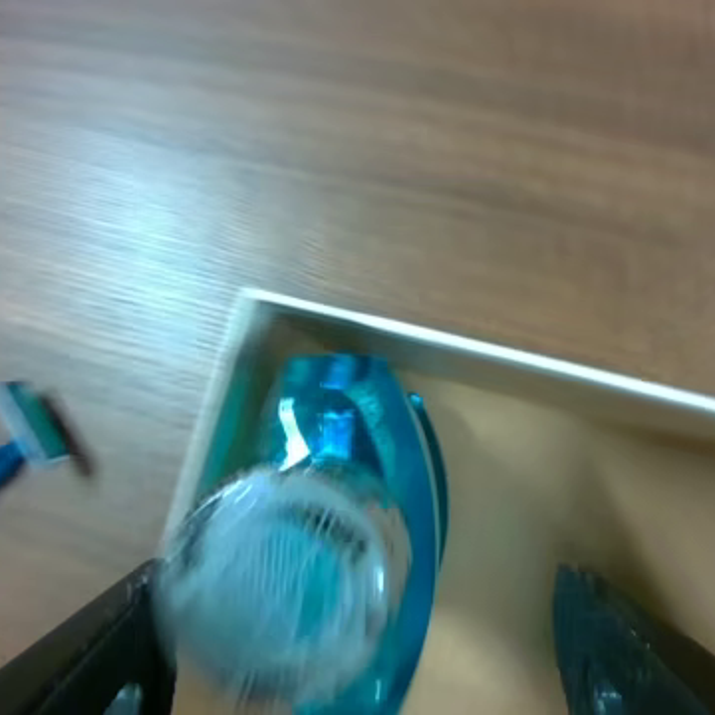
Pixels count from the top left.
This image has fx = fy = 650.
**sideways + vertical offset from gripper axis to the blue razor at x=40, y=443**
The gripper should go 0.141 m left and 0.071 m down.

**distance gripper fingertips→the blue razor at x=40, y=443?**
About 0.219 m from the blue razor at x=40, y=443.

